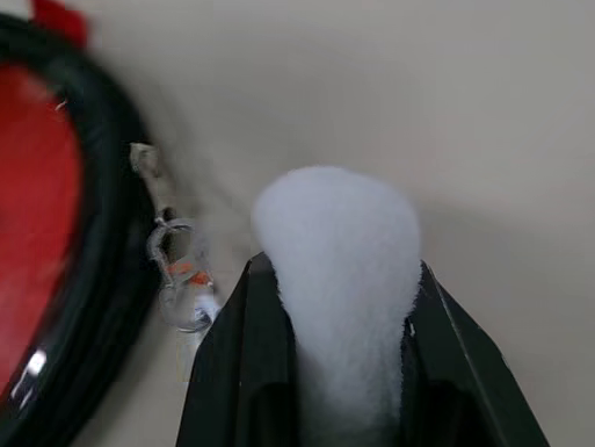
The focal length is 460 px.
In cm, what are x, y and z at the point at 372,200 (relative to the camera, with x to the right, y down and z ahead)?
(1.3, -0.4, 7.7)

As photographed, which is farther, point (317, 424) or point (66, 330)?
point (66, 330)

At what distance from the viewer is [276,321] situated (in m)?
0.066

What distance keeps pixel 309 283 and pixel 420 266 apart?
0.066 feet

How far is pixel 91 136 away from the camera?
148mm

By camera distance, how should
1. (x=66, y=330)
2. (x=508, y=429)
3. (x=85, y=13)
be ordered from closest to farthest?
1. (x=508, y=429)
2. (x=66, y=330)
3. (x=85, y=13)

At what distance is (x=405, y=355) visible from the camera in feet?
0.213

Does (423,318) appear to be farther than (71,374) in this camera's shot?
No

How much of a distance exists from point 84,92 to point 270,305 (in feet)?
0.416

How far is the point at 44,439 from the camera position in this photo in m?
0.122

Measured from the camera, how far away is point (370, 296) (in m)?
0.068

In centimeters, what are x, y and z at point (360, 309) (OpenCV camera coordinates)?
(0.9, 1.2, 6.7)

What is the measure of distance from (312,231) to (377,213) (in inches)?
0.44

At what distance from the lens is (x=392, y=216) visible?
76 mm

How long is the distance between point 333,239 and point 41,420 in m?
0.102

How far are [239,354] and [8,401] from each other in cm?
9.4

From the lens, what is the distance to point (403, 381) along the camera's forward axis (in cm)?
6.6

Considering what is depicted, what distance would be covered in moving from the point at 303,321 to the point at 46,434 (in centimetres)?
9.8

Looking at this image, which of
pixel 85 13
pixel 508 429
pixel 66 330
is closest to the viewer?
pixel 508 429

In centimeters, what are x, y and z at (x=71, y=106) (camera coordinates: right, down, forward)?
(-8.0, -4.2, 15.8)

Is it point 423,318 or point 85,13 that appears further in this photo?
point 85,13

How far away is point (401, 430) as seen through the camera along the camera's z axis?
2.57 inches

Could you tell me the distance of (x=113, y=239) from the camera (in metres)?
0.131
